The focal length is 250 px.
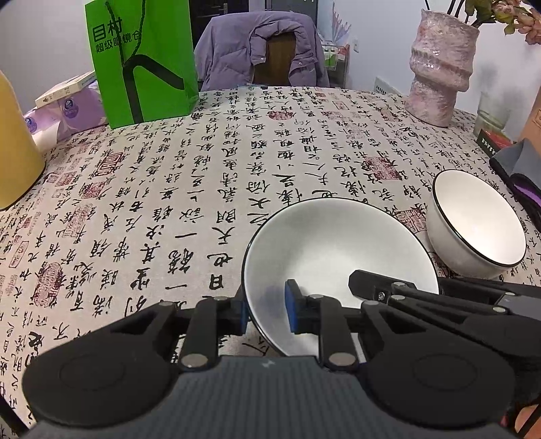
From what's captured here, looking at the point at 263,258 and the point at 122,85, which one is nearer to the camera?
the point at 263,258

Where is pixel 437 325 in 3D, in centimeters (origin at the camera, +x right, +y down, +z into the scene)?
(6.3, 3.8, 7.4)

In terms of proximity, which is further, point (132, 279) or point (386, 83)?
point (386, 83)

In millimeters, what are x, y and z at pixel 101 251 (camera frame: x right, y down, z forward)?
(-175, 27, 221)

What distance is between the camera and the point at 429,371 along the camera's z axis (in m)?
0.047

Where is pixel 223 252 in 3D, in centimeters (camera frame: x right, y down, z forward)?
(-4.1, 2.4, 22.2)

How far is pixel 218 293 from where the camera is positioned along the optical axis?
19.6cm

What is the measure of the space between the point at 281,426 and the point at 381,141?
40.3 centimetres

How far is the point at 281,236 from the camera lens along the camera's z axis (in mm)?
162

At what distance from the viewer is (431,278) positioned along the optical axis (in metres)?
0.135

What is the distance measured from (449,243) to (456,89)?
40.9cm

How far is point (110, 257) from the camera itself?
0.216 metres

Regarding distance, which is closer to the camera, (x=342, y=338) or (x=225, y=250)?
(x=342, y=338)

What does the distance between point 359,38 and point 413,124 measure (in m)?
1.503

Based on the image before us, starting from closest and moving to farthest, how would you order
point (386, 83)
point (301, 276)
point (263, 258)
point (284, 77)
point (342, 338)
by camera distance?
1. point (342, 338)
2. point (263, 258)
3. point (301, 276)
4. point (284, 77)
5. point (386, 83)

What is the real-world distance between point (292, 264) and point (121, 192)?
241 millimetres

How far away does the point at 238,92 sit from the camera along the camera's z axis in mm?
502

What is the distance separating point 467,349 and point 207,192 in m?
0.268

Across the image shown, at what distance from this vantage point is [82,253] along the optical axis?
0.217 metres

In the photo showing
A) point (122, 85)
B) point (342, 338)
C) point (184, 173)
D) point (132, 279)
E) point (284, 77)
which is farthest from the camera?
point (284, 77)

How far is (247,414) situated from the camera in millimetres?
41

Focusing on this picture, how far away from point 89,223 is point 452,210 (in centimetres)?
41.1

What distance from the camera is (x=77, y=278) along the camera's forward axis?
197 millimetres
